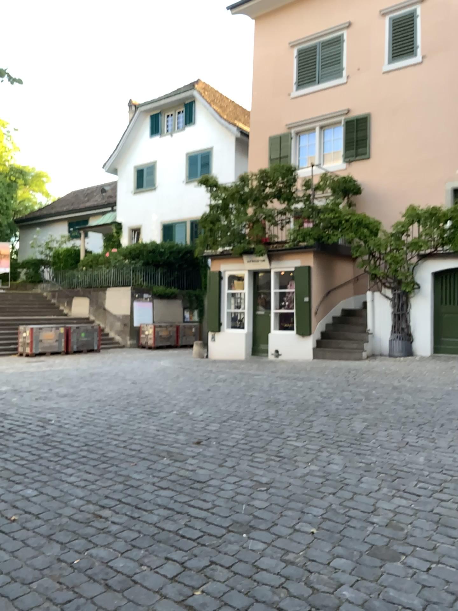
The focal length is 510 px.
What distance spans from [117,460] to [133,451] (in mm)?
289

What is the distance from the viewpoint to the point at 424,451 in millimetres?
4617

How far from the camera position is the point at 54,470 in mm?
4207

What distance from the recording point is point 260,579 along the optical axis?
253cm

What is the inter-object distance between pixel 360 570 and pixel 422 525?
2.42ft

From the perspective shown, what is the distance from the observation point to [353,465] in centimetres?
427

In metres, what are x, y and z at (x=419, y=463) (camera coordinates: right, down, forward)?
(1.61, 1.38, 4.29)

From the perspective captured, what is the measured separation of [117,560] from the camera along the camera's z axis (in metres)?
2.73

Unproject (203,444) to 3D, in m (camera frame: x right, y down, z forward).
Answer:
(-0.24, 1.40, 4.94)

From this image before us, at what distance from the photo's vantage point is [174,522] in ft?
10.5

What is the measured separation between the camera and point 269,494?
3656mm

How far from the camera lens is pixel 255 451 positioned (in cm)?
471

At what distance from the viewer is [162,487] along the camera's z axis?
3.81 m

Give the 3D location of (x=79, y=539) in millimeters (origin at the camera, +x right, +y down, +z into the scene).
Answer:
(-872, 1404, 2982)
